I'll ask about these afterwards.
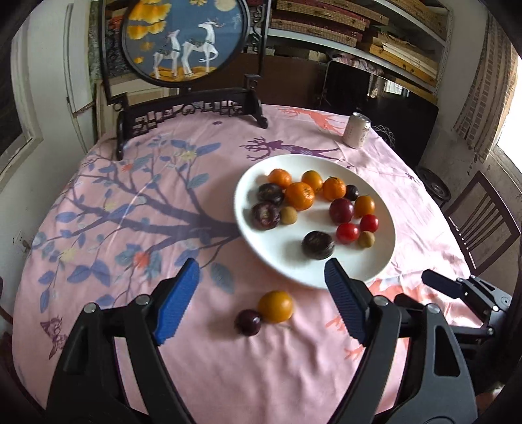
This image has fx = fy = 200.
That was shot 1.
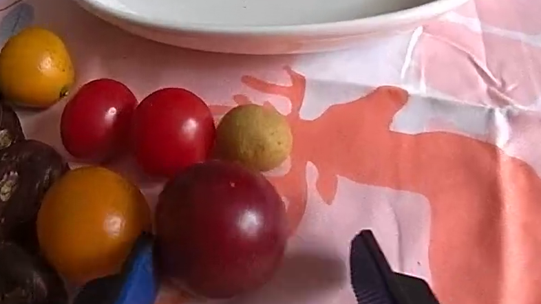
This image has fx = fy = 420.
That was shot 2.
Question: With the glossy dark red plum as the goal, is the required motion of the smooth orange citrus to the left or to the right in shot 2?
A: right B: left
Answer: A

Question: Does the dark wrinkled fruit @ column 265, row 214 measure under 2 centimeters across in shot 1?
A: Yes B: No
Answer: B

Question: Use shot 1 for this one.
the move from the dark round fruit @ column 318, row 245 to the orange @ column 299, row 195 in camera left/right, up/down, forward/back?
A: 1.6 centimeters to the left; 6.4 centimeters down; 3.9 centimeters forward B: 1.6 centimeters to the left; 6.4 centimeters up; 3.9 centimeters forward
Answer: B

